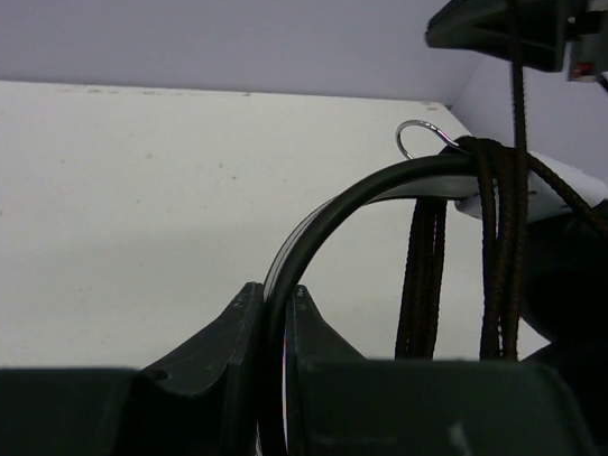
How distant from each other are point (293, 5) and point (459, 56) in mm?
386

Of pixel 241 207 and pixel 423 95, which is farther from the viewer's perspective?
pixel 423 95

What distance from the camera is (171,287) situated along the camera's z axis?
0.421 m

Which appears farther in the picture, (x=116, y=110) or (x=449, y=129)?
(x=449, y=129)

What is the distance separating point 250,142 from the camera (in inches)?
24.73

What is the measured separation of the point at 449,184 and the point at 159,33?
573 millimetres

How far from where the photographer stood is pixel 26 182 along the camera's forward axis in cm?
45.6

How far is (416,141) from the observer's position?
2.575ft

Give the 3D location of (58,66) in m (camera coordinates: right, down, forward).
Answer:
(-0.328, -0.216, 0.581)

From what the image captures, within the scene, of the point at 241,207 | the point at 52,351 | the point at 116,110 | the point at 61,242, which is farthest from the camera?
the point at 116,110

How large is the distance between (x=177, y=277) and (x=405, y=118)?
571mm

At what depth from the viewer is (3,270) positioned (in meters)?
0.379

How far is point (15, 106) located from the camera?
53.1 centimetres

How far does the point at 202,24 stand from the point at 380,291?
17.54 inches

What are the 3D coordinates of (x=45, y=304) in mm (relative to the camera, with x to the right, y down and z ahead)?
(-225, 66, 370)

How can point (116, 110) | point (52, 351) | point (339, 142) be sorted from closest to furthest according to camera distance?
1. point (52, 351)
2. point (116, 110)
3. point (339, 142)

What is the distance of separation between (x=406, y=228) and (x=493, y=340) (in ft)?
1.560

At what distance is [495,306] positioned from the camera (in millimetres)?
137

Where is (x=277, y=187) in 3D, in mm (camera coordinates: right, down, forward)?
(-35, -52, 577)

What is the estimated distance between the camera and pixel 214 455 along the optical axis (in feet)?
0.199

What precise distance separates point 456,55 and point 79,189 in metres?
0.733

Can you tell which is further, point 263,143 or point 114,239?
point 263,143

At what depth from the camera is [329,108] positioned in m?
0.772
